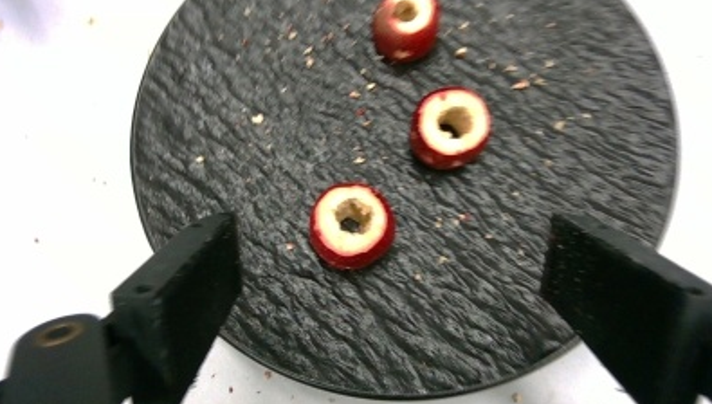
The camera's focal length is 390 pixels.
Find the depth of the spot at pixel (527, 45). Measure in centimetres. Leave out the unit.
16.6

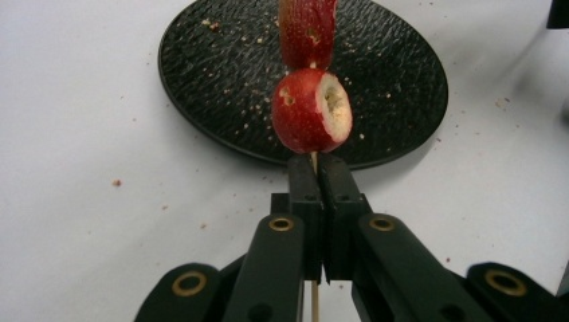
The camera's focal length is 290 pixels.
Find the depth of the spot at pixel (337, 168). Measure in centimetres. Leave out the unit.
9.0

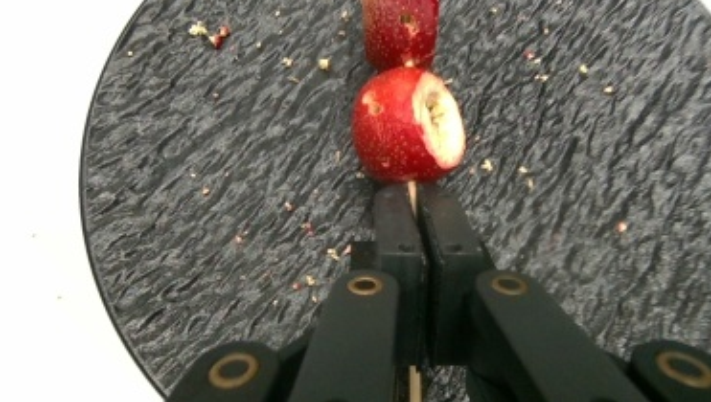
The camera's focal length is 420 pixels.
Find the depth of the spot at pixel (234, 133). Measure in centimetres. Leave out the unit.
13.7

